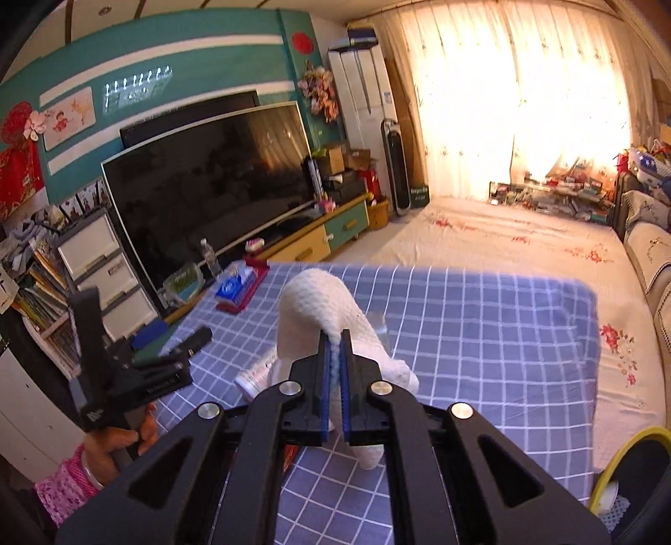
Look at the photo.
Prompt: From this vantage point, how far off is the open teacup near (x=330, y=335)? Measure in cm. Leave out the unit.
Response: not found

Prompt: For this photo, is point (x=514, y=282) or point (x=198, y=128) closer to the camera?
Response: point (x=514, y=282)

Prompt: Tell me how far it is between the blue checked tablecloth near (x=482, y=336) and point (x=267, y=259). Measure in cm. Leave out the unit.
Response: 137.0

Prompt: Which sits closer to the camera, point (x=325, y=127) or point (x=409, y=302), in this frame?
Response: point (x=409, y=302)

